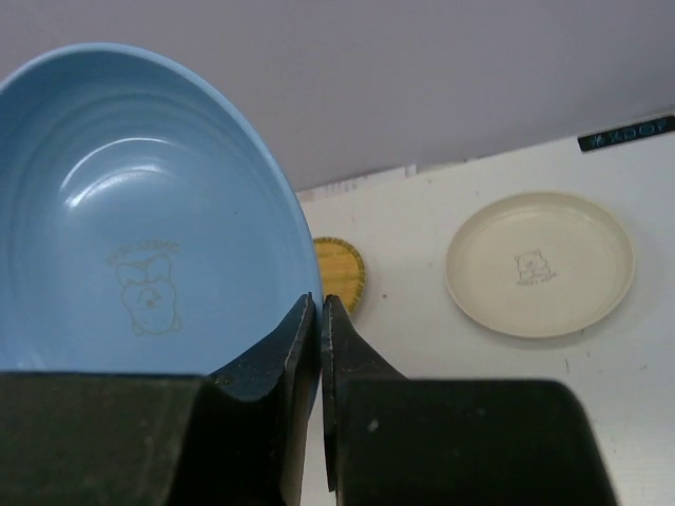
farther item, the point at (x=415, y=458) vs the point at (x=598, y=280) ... the point at (x=598, y=280)
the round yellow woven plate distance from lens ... 23.4 inches
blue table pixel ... no blue table in view
